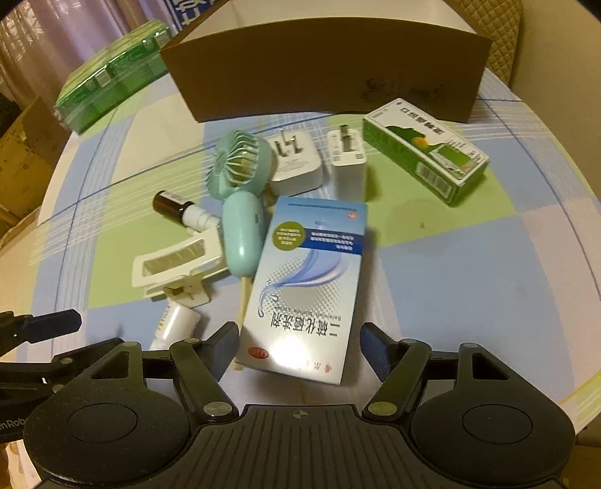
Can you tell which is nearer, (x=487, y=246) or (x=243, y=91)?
(x=487, y=246)

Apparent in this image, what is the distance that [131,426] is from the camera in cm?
4.4

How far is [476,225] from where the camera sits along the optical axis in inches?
8.15

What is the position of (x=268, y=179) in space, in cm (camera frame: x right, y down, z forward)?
(-2.7, -6.7, 22.5)

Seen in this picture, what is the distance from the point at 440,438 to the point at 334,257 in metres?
0.134

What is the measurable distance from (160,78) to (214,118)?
0.264 meters

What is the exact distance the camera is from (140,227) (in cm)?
26.5

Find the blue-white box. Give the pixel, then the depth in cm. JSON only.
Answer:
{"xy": [304, 286], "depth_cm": 16.8}

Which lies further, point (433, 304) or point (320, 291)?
point (433, 304)

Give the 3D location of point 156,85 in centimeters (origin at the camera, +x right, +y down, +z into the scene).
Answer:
(-26.9, -32.7, 40.4)

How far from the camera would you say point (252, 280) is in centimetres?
20.6

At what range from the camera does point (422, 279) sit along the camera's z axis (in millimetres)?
197

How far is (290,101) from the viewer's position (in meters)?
0.279

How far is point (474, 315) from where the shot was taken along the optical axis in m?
0.178

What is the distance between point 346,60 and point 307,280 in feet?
0.703

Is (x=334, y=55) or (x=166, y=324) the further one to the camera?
(x=334, y=55)

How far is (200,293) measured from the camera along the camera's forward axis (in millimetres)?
212

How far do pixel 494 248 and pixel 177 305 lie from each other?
258mm

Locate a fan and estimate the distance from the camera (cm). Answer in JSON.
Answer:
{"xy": [240, 196], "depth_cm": 21.3}
